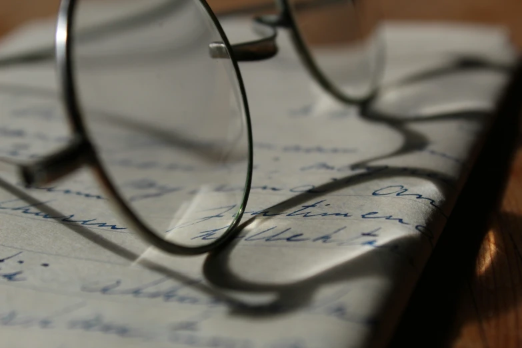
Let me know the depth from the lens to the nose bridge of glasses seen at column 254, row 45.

approximately 17.9 centimetres

